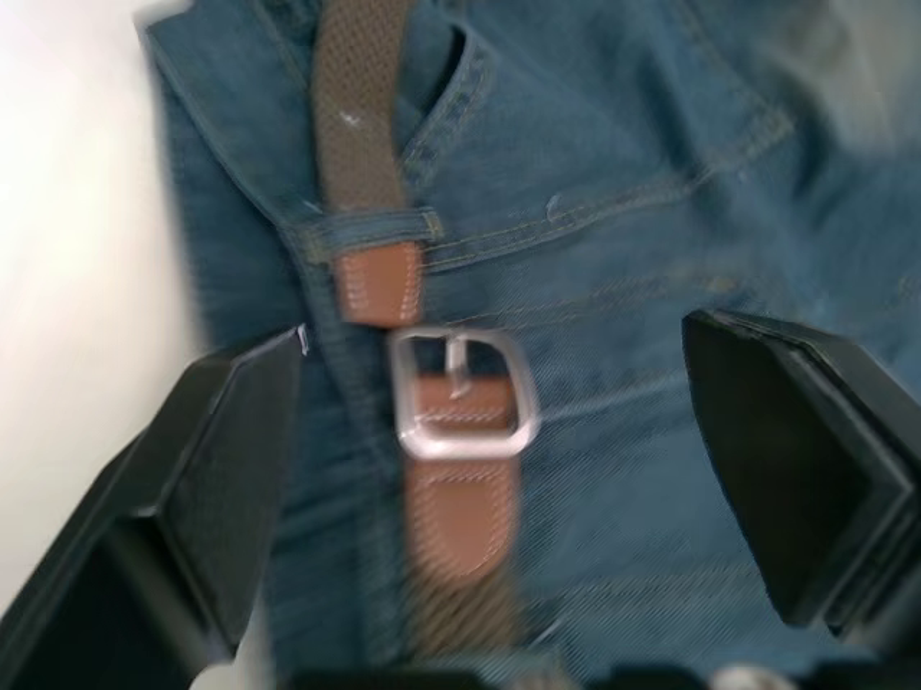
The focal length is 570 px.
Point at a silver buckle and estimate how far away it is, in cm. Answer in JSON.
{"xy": [458, 446], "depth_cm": 13.7}
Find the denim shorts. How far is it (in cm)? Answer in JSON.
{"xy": [619, 171], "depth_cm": 19.0}
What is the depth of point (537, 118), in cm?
18.4
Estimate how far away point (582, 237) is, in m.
0.180
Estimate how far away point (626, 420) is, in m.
0.160
